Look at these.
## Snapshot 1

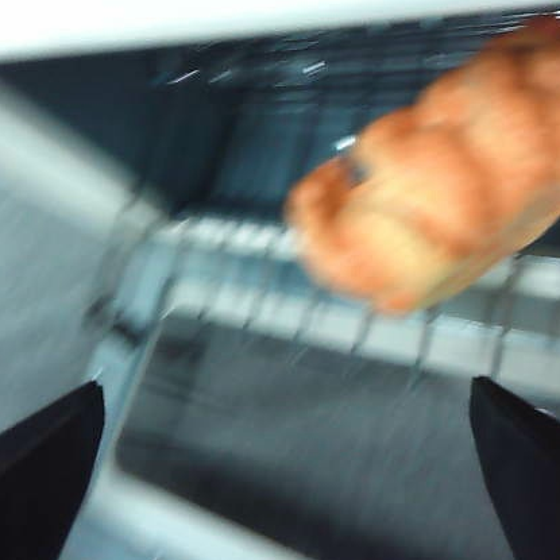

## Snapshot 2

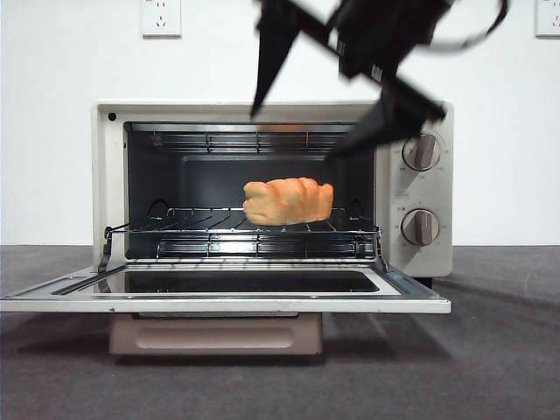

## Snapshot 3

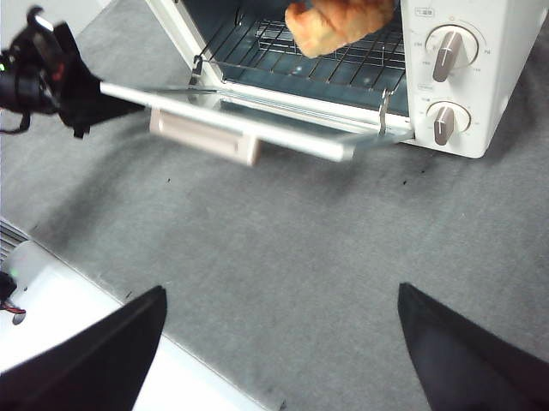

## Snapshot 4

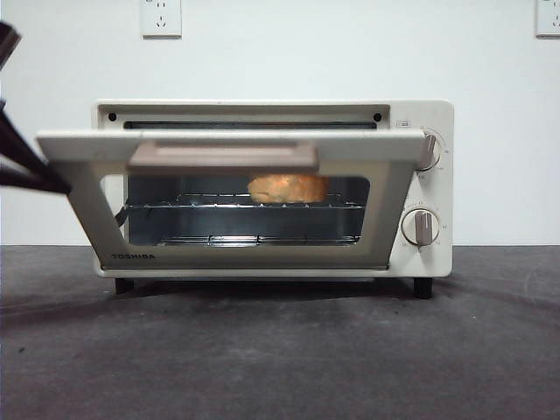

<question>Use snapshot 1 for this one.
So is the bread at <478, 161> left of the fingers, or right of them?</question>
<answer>My answer: right.</answer>
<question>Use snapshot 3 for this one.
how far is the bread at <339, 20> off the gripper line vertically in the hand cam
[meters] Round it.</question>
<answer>A correction of 0.10 meters up.</answer>
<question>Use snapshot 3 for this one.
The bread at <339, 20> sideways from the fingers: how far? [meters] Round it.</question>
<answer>About 0.05 meters right, I think.</answer>
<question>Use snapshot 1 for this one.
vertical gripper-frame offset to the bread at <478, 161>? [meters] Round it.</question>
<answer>Move 0.04 meters up.</answer>
